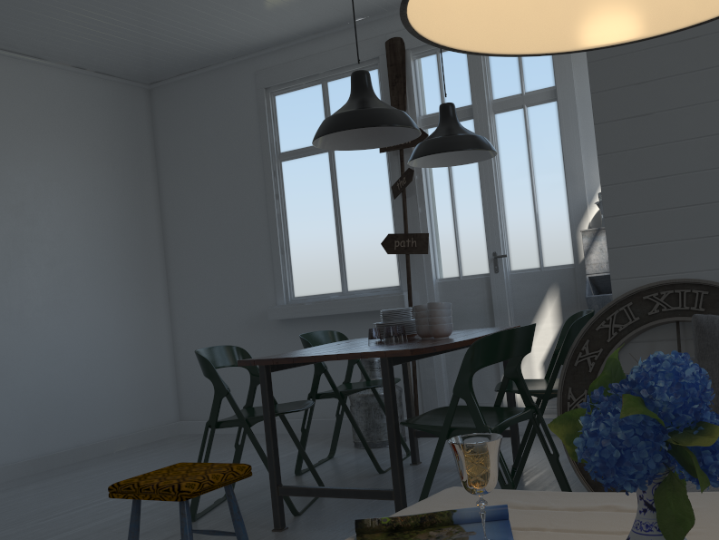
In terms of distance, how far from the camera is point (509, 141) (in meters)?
6.55

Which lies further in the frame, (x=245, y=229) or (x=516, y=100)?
(x=245, y=229)

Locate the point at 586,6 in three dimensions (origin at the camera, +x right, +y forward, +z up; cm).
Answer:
(41, 143, 47)

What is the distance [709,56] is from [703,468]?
2.95 m

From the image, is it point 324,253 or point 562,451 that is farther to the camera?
point 324,253

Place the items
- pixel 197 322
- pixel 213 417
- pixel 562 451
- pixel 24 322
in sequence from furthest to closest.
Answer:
pixel 197 322 > pixel 24 322 > pixel 562 451 > pixel 213 417

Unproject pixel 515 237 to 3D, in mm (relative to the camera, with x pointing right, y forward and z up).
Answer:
(1277, 6531, 267)

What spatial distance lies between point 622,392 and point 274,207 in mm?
6844

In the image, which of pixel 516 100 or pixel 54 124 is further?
pixel 54 124

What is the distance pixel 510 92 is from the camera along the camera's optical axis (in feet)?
21.4

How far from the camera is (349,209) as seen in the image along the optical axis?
7.38 meters

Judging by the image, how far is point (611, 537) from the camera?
1.42 metres

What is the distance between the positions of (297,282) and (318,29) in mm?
2340

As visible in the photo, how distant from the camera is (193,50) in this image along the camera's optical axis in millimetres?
7617

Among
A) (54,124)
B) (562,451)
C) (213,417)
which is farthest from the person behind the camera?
(54,124)

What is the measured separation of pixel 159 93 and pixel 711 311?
658 centimetres

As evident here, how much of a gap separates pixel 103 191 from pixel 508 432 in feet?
15.6

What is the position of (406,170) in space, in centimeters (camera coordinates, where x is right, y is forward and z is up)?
(40, 675, 84)

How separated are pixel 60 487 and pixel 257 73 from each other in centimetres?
410

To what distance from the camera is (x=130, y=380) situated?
7.98 meters

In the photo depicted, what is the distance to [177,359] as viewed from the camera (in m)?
8.47

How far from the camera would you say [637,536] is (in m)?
1.06

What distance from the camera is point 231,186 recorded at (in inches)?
317
